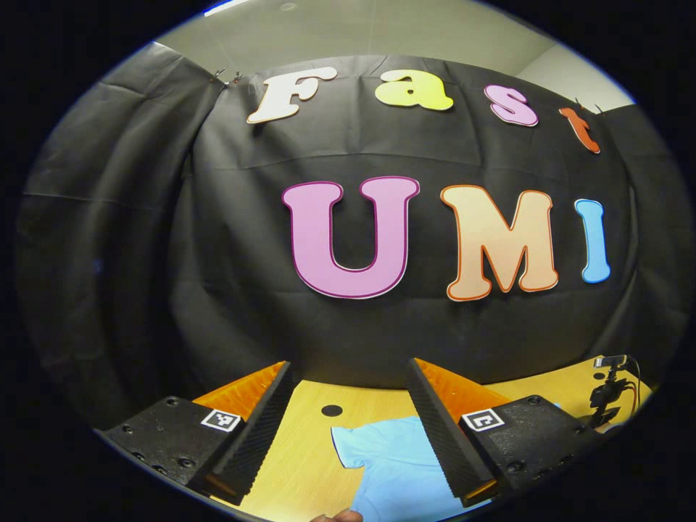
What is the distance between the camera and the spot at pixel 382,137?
Somewhere near 520 mm.

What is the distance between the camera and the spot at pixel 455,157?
Somewhere near 484 mm.

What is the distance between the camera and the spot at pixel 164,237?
Somewhere near 556 mm.

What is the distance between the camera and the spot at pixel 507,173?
Somewhere near 455 mm.

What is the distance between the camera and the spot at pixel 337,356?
Somewhere near 549 mm.

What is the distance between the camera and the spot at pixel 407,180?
Somewhere near 461 mm.

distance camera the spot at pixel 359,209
Around 512 mm.

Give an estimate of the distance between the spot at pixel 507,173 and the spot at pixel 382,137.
~345 mm

